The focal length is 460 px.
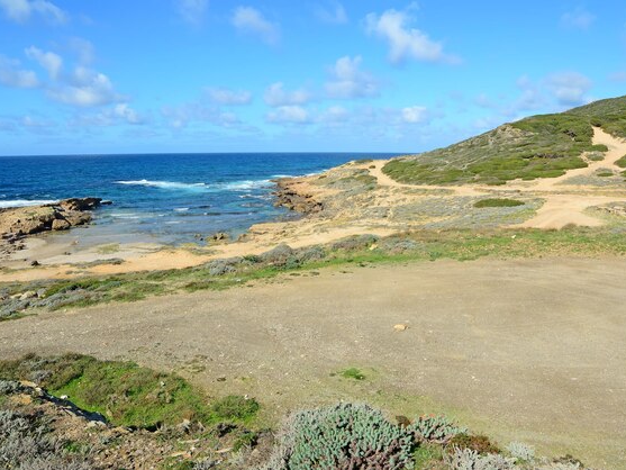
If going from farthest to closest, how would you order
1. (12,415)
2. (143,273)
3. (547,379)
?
(143,273) > (547,379) > (12,415)

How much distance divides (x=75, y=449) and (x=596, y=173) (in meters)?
60.2

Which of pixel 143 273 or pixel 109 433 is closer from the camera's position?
pixel 109 433

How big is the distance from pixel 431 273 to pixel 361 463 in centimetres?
1528

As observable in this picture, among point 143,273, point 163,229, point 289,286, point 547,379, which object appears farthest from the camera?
point 163,229

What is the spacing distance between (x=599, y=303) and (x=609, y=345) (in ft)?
13.4

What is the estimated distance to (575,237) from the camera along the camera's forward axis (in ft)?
90.2

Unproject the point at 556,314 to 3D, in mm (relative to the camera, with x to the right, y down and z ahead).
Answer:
(9194, 2988, 17158)

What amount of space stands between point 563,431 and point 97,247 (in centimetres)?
4290

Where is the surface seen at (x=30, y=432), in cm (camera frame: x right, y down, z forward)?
(-595, 416, 998)

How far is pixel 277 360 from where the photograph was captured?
579 inches

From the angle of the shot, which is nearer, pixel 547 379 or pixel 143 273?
pixel 547 379

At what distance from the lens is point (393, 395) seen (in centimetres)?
1228

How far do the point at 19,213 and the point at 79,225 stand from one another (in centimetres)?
754

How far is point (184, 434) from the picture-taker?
10.7 metres

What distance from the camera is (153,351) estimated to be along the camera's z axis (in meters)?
15.9

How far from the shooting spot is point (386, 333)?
1638 centimetres

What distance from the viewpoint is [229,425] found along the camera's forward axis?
11008mm

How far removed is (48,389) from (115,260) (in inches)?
989

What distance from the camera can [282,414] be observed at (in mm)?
11601

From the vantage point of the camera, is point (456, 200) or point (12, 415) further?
point (456, 200)

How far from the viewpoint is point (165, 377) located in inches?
545

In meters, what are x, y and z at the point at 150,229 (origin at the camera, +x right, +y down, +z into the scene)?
(-18.69, -0.58, 53.84)
